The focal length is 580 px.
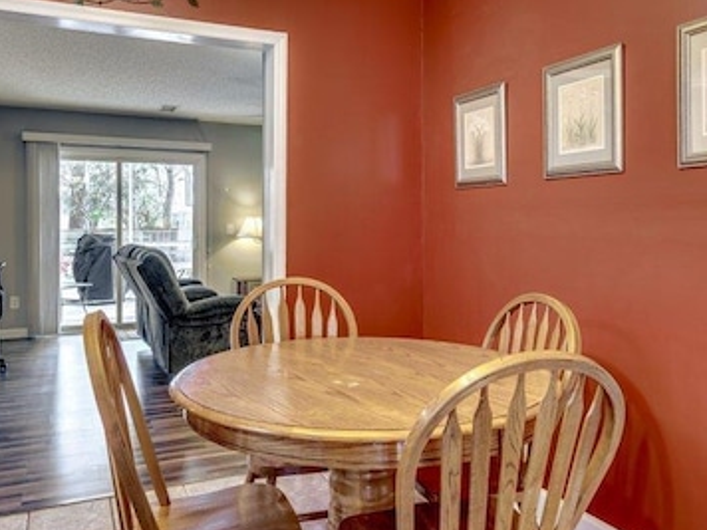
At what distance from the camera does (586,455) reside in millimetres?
1157

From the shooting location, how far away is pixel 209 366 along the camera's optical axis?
1.69 m

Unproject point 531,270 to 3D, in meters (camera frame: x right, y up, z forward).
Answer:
(0.71, -0.02, 2.36)

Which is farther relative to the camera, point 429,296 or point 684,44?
point 429,296

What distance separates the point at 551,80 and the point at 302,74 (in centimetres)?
111

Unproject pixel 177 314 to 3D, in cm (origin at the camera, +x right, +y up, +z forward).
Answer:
(-124, -34, 405)

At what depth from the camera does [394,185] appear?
2.93 m

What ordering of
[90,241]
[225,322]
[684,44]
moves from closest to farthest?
[684,44] → [225,322] → [90,241]

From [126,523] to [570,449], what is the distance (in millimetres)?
900

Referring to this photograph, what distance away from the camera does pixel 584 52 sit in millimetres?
2055

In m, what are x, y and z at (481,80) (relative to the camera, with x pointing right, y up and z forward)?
(0.57, 0.83, 2.55)

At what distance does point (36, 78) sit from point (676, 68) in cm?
478

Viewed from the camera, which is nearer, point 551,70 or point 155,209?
point 551,70

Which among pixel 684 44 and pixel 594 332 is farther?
pixel 594 332

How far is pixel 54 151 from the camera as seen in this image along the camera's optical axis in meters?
5.87

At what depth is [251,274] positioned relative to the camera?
7114 millimetres

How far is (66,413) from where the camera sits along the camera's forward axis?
3.55 m

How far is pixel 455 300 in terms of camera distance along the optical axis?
2.81 metres

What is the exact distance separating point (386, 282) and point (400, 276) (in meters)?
0.09

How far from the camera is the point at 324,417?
125 cm

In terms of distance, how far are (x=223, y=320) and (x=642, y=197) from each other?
3013 millimetres

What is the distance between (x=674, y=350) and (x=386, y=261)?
4.59 ft

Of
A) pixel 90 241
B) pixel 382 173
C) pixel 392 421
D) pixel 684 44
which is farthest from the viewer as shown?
pixel 90 241
